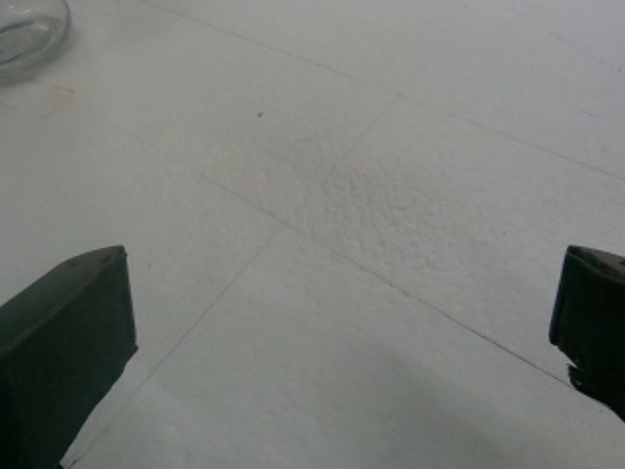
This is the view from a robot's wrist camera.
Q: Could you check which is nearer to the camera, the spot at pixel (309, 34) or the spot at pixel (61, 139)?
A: spot at pixel (61, 139)
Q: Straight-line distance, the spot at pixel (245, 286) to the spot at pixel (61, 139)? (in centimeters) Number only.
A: 13.1
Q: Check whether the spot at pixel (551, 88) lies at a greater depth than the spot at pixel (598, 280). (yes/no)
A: yes
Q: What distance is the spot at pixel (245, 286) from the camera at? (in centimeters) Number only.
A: 16.0
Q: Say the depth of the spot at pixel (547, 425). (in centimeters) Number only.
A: 13.0
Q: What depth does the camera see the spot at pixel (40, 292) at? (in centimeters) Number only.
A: 7.1
